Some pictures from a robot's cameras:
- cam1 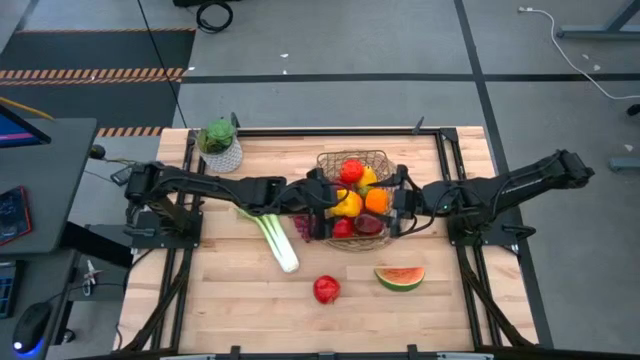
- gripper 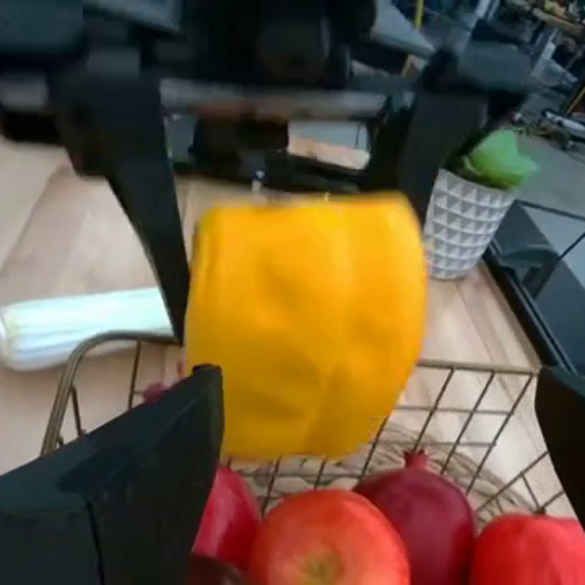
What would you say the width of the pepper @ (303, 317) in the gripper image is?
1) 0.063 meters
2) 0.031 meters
1)
